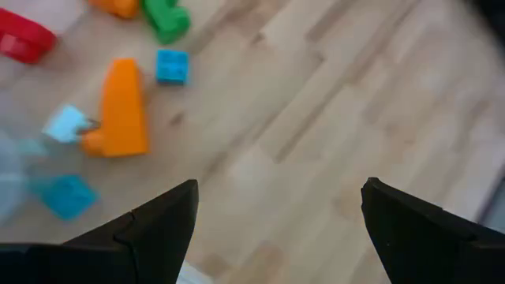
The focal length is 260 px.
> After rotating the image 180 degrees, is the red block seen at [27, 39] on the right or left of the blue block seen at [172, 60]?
right
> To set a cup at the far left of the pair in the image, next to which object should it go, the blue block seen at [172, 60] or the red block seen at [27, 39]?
the red block
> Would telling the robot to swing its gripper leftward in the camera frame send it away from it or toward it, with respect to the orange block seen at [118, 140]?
toward it
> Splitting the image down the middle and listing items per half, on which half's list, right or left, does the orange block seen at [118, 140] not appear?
right
